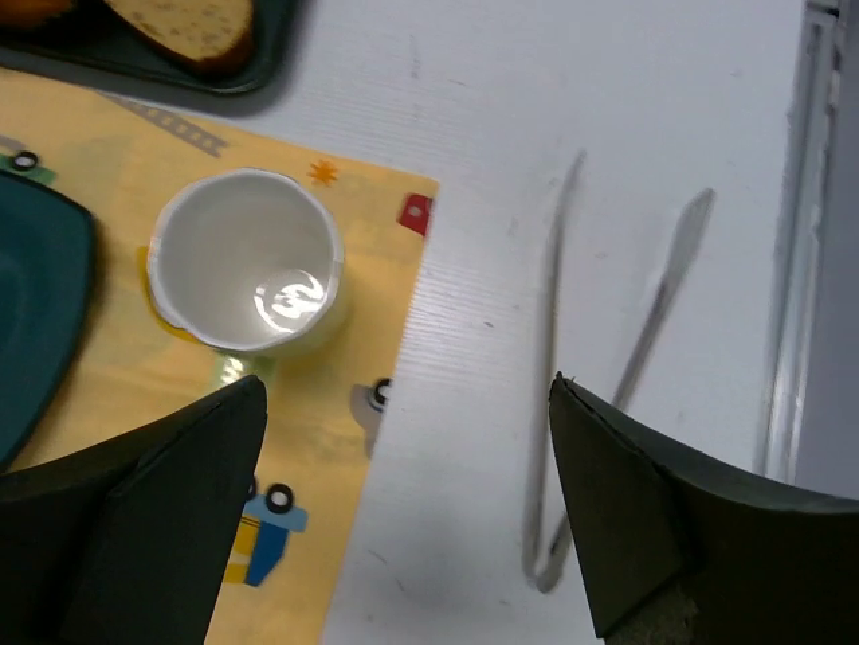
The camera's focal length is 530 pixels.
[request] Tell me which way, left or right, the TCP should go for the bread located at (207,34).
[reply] Left.
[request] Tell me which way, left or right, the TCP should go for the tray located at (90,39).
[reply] Left.
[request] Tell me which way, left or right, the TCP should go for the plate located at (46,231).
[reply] Left.
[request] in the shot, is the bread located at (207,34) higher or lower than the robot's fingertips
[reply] The bread located at (207,34) is higher in the shot.
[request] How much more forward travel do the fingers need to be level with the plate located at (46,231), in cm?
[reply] The plate located at (46,231): 16.3 cm.
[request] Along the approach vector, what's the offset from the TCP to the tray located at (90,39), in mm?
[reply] About 291 mm, forward only.
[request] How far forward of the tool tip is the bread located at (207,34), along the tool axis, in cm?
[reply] Looks like 27.9 cm.
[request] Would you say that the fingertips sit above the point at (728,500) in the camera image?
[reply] Yes.
